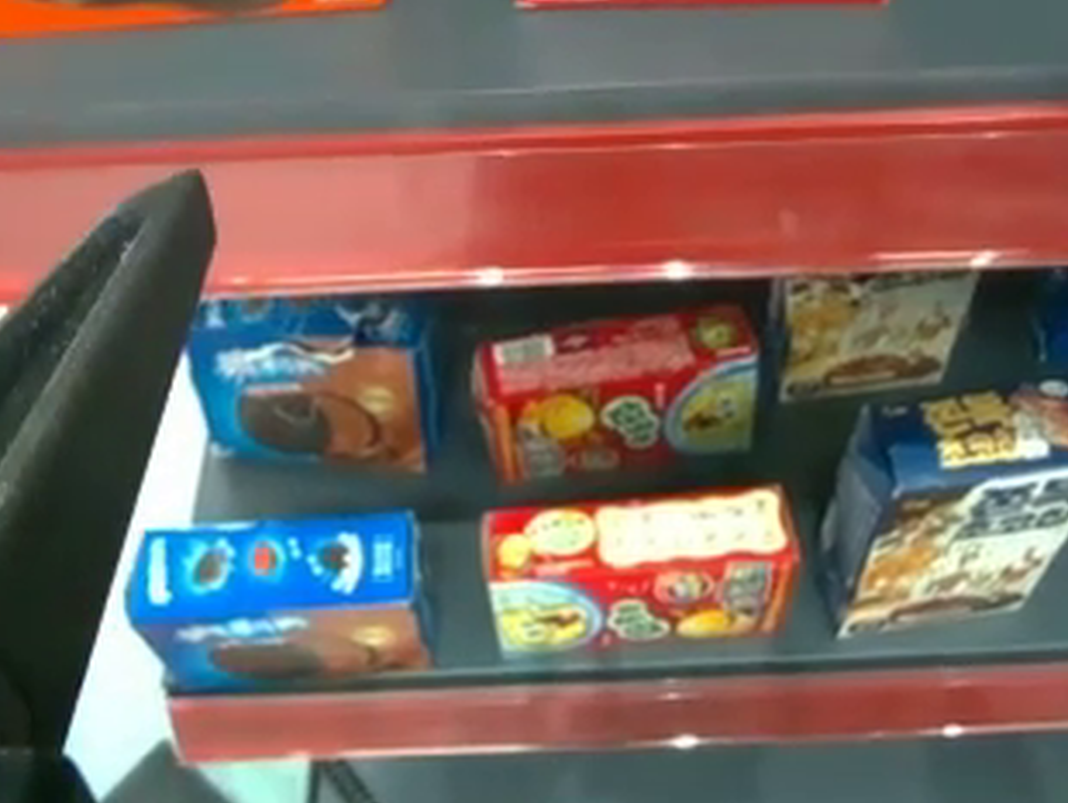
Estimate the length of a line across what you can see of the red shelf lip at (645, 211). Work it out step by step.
Actual size ≈ 3.6 cm
Opposite edges: (642, 124), (648, 279)
Size in the image = √((648 - 642)² + (279 - 124)²) = 155 px
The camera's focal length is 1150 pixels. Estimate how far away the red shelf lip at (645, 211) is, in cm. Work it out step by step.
Depth = focal length · actual size / size in the image = 1150 · 3.6 / 155 = 26.7 cm
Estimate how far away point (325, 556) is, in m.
0.491
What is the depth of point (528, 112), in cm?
26.2
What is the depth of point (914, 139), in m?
0.261
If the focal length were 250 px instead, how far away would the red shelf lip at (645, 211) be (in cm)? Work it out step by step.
Depth = focal length · actual size / size in the image = 250 · 3.6 / 155 = 5.8 cm
